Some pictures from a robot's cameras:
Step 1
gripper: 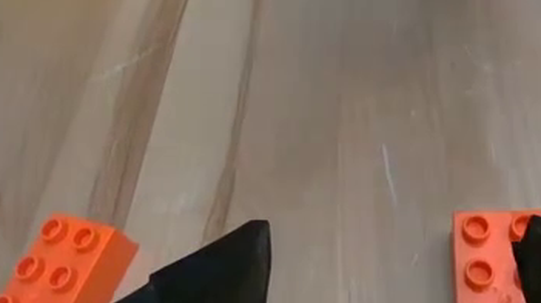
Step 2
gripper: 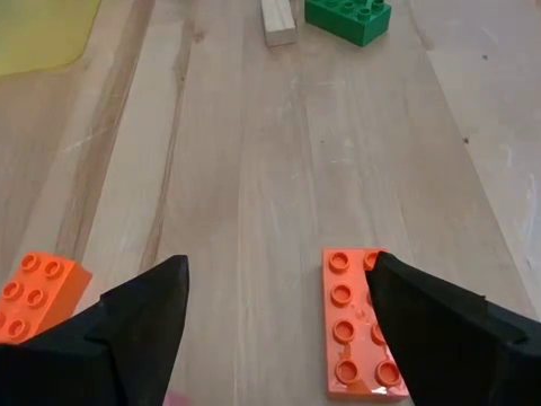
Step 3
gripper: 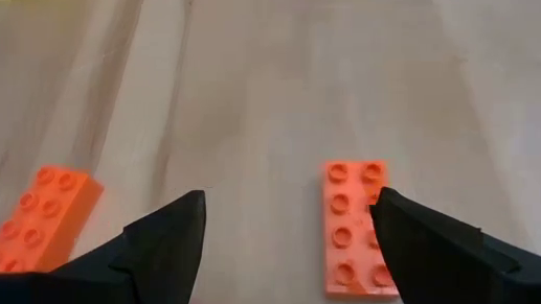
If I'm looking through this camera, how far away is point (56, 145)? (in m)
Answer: 0.223
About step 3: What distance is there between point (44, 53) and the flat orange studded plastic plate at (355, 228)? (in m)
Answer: 0.278
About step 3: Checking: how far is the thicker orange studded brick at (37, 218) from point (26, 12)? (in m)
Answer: 0.231
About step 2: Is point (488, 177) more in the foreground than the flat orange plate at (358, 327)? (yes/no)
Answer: No
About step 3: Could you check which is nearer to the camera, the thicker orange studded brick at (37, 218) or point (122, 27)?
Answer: thicker orange studded brick at (37, 218)
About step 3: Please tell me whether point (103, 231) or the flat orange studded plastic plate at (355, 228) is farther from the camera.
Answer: point (103, 231)
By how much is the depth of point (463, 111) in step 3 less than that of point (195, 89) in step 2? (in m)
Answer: 0.080
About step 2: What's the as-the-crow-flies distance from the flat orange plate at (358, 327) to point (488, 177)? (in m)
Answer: 0.125
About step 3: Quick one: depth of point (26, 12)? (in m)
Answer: 0.301
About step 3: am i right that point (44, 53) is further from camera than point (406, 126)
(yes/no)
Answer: Yes
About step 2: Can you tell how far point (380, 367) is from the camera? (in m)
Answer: 0.146
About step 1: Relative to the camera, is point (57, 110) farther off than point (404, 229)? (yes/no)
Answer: Yes
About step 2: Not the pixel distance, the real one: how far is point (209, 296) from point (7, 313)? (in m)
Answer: 0.102
